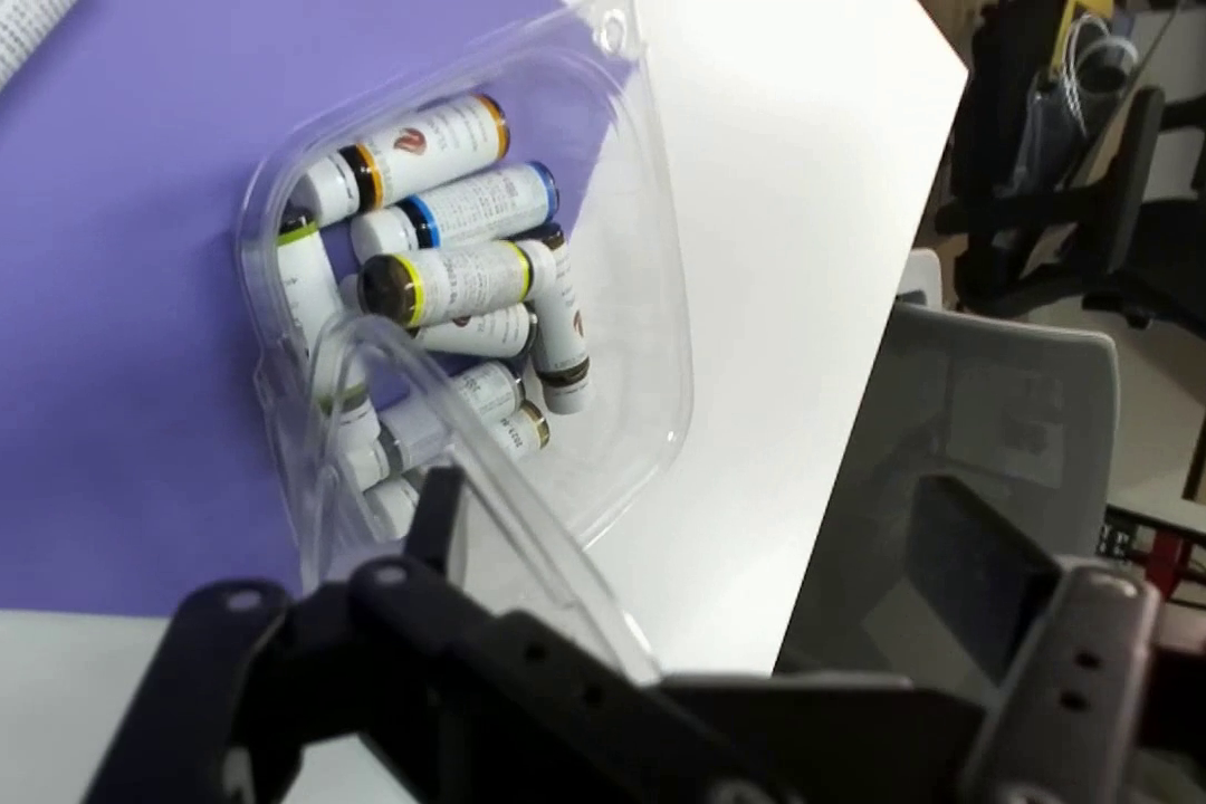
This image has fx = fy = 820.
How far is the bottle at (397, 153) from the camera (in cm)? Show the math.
Actual span: about 2.2 cm
Opposite edges: (388, 129), (413, 193)
Span in the image = sqrt((413 - 388)^2 + (193 - 129)^2) = 69 px
Distance from the camera = focal length * actual span / span in the image = 820 * 2.2 / 69 = 26.1 cm
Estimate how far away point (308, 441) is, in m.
0.272
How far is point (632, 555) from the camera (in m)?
0.451
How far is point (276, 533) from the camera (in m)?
0.295
